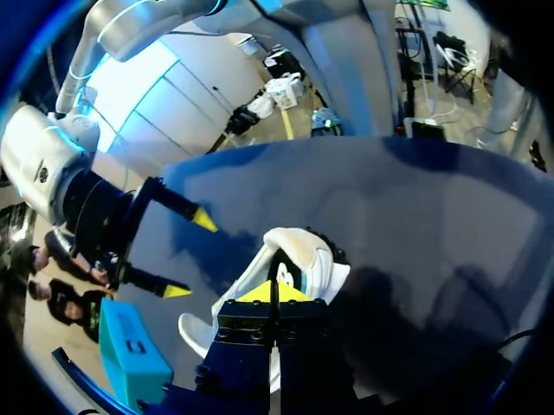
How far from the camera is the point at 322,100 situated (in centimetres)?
102.2

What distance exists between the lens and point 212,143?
2.167 meters

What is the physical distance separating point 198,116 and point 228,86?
61.9 centimetres

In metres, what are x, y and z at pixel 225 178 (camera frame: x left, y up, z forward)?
(0.132, 0.088, 0.466)

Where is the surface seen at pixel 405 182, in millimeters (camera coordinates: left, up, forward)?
(-200, 45, 228)

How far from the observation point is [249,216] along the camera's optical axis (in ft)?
1.182

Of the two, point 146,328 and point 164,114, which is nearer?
point 146,328

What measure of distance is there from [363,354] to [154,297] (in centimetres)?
55.3

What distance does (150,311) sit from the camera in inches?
16.16

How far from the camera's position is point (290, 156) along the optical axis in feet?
1.235

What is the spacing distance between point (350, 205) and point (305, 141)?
18.7 centimetres

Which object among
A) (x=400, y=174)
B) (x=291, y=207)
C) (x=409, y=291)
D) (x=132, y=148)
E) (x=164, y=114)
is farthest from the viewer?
(x=164, y=114)

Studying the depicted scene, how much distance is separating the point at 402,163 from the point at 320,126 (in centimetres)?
84.5

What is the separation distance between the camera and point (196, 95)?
1.760 m

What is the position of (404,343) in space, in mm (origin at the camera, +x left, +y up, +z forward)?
(-161, -165, 139)

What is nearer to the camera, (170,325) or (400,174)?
(400,174)

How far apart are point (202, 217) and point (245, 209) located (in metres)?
0.162

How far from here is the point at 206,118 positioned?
1.964 metres

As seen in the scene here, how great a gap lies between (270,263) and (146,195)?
162 millimetres

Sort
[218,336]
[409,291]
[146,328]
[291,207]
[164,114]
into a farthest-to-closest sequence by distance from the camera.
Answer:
[164,114]
[146,328]
[291,207]
[409,291]
[218,336]

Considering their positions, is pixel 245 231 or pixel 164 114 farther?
pixel 164 114

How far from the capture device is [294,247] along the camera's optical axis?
6.26 inches

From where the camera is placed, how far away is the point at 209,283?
13.34 inches
